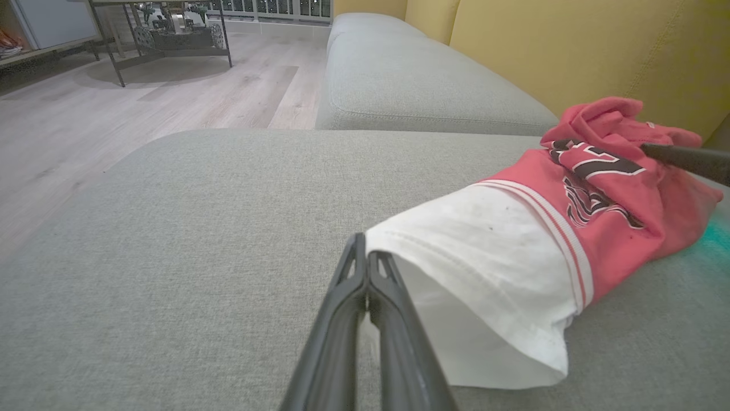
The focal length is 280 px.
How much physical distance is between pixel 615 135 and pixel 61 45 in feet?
8.390

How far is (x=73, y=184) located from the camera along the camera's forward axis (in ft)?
2.671

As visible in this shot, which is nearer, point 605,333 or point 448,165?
point 605,333

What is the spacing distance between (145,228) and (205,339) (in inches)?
4.80

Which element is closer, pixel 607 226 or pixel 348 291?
pixel 348 291

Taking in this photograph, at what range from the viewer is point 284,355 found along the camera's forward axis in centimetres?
14.8

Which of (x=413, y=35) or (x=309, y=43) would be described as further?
(x=309, y=43)

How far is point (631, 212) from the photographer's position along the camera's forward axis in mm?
188

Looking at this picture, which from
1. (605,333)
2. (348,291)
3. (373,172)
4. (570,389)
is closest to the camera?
(348,291)

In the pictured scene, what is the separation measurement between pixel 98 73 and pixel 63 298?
7.147 feet

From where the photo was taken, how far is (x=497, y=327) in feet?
0.375

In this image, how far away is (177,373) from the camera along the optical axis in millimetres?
139

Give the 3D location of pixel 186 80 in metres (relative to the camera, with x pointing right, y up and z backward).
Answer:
(-1.027, 0.675, -1.581)

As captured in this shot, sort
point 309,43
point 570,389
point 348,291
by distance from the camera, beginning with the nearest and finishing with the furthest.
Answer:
point 348,291 → point 570,389 → point 309,43

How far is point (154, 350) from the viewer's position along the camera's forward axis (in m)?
0.146

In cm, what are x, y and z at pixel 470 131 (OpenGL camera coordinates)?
(22.0, 13.7, -57.3)

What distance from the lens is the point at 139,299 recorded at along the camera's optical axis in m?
0.168

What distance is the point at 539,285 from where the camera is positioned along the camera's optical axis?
0.410 ft

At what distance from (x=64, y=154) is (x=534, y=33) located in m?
1.553

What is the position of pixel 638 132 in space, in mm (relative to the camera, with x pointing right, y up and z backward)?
(262, 62, -254)

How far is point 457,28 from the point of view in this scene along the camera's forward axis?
1200 mm

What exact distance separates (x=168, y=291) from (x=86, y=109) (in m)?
1.602

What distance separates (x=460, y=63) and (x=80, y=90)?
1.866 m
